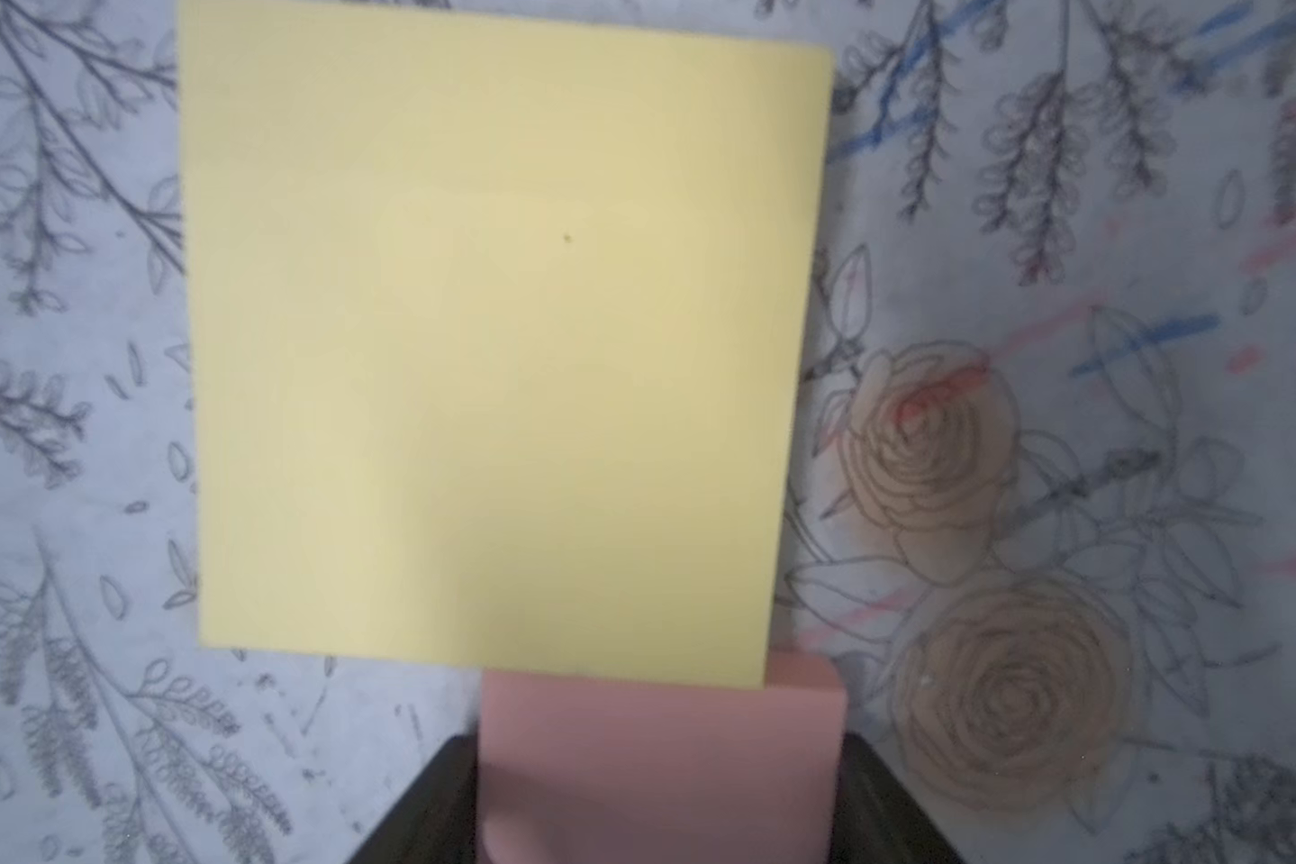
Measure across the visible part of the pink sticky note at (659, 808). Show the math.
Physical size ≈ 5.0 cm
Edges: (479, 808), (831, 808)
Apparent size = 831 - 479 = 352 px
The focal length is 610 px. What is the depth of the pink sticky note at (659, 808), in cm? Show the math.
Distance = focal length * physical size / apparent size = 610 * 5.0 / 352 = 8.7 cm
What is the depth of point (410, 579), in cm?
8.1
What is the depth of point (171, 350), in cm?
8.7
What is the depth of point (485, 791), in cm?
8.6
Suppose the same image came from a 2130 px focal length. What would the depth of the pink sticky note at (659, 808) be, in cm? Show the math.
Distance = focal length * physical size / apparent size = 2130 * 5.0 / 352 = 30.3 cm
